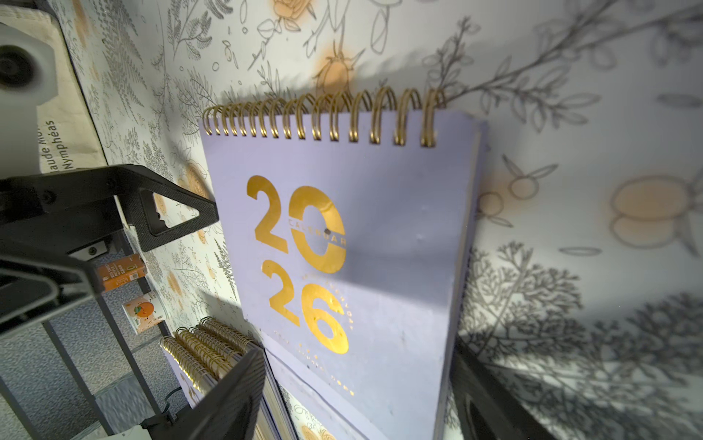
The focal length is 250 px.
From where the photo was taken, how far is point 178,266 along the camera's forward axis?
0.360 metres

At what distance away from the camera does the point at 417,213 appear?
0.239ft

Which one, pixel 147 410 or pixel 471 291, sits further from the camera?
pixel 147 410

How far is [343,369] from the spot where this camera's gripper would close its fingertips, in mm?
38

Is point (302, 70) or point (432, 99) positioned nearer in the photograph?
point (432, 99)

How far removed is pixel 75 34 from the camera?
309 millimetres

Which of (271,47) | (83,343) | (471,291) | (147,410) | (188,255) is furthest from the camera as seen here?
(147,410)

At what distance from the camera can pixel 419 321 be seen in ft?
0.275

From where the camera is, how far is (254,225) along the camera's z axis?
13.8cm

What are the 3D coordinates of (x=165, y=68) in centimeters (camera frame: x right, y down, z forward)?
(-13.9, -10.4, 17.9)

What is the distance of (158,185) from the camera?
191 millimetres

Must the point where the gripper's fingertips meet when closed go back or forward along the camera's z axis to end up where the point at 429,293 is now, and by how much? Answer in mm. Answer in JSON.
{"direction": "back", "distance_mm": 17}

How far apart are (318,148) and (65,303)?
130mm

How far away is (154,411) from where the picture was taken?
2.344 feet

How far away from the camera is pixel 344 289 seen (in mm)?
104

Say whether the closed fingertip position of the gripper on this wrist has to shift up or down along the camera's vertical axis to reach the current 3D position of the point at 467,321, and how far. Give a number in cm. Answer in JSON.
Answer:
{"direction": "up", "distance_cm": 1.8}

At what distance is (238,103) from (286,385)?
0.218m

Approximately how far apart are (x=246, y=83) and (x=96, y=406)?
933mm

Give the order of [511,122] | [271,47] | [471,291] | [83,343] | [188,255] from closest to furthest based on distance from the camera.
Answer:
[511,122] → [471,291] → [271,47] → [188,255] → [83,343]

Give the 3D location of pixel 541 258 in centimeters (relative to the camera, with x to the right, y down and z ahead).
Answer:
(5.0, 0.9, 6.6)

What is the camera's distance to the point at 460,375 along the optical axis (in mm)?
75

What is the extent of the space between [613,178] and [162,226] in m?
0.271

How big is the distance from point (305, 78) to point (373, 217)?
6.1 cm

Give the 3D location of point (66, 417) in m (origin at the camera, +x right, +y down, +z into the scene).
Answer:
(-0.692, 0.435, 0.588)

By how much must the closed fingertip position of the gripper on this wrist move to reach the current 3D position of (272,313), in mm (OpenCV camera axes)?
(-54, 5, 65)

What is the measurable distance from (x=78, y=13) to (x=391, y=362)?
45.8 cm

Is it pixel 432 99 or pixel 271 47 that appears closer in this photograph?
pixel 432 99
